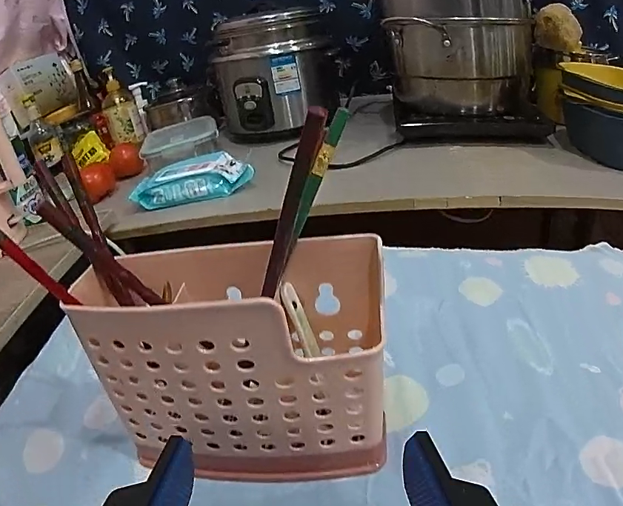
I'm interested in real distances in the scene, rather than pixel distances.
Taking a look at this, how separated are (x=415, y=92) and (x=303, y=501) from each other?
2.268ft

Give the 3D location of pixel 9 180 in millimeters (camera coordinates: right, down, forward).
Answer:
(-470, -135, 608)

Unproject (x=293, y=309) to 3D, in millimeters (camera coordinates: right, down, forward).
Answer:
(-11, 34, 278)

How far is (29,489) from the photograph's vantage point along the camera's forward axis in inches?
11.16

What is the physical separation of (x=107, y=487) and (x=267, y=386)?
0.17 metres

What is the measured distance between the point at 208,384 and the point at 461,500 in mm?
189

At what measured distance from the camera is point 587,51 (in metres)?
0.77

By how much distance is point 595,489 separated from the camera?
23.0cm

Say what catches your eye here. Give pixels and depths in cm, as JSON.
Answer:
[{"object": "stacked stainless steel steamer pot", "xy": [452, 34], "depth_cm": 64.6}]

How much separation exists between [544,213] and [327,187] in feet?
1.13

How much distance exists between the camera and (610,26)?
0.77 meters

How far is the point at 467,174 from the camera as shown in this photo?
62.9 cm

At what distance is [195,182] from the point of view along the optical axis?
0.68 m

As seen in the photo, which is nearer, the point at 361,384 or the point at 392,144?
the point at 361,384

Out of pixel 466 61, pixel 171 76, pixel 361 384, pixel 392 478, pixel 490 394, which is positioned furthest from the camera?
pixel 171 76

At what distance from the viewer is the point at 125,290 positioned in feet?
0.94

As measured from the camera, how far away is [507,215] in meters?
0.65
